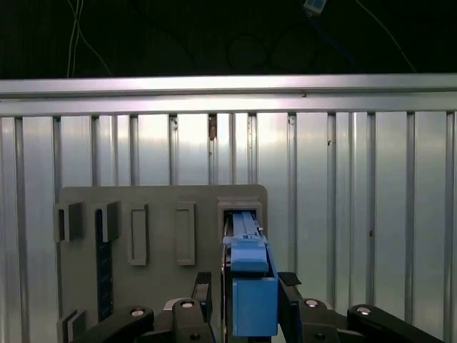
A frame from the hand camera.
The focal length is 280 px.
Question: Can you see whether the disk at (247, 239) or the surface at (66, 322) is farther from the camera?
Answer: The surface at (66, 322).

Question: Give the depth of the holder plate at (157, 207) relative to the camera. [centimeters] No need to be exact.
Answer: 28 centimeters.

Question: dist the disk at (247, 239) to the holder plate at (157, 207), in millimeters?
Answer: 151 millimeters.

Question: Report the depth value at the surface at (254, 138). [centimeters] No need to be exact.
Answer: 29 centimeters.

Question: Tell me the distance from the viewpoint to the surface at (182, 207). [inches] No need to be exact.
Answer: 11 inches.

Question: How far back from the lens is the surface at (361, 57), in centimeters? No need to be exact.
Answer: 105 centimeters.

